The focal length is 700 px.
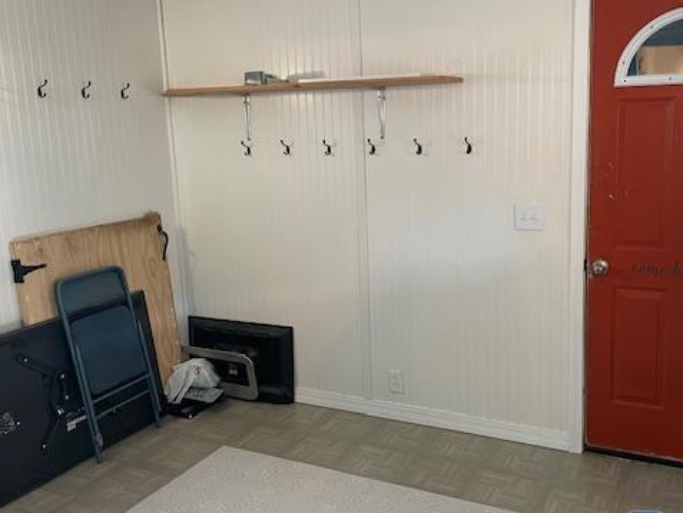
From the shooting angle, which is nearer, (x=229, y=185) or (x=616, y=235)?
(x=616, y=235)

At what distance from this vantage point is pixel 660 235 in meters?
2.98

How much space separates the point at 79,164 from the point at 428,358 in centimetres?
205

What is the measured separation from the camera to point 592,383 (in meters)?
3.26

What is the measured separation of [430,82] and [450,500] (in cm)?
189

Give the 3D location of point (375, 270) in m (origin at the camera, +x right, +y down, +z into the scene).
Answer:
(0.18, 0.07, 3.70)

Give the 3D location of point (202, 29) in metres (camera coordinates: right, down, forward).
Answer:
(-0.77, -1.27, 3.93)

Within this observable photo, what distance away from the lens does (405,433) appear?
364cm

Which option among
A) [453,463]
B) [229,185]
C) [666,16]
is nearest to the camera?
[666,16]

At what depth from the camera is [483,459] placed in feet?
10.9

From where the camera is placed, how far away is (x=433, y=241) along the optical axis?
351 centimetres

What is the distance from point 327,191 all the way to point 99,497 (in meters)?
1.82

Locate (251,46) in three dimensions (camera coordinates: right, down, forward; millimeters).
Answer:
(-488, -1139, 3814)

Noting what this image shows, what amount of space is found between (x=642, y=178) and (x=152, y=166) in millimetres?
2621

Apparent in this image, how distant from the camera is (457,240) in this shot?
3442 millimetres

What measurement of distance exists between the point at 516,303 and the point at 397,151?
953 millimetres

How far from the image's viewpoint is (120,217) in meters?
3.90

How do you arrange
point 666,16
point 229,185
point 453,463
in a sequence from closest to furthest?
1. point 666,16
2. point 453,463
3. point 229,185

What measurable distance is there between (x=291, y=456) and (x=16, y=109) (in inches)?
82.1

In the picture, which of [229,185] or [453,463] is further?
[229,185]

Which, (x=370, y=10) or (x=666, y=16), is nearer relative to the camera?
(x=666, y=16)

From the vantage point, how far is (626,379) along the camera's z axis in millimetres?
3186

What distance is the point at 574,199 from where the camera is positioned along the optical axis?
3098 mm
